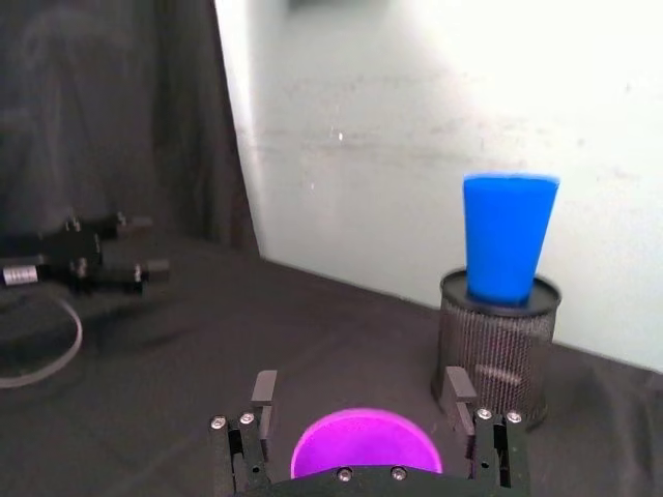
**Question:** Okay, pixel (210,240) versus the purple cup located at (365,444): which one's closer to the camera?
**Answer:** It looks like the purple cup located at (365,444) is nearer.

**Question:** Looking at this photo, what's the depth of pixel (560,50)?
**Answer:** 59.1 centimeters, roughly.

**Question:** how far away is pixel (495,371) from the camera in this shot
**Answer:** Approximately 28.3 centimeters.

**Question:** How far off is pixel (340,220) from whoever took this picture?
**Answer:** Estimated at 93.8 centimeters.

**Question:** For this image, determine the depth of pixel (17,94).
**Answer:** It's 69.3 centimeters away.

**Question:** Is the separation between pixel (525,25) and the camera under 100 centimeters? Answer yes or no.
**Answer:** Yes

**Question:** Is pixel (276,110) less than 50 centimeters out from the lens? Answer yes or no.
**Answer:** No

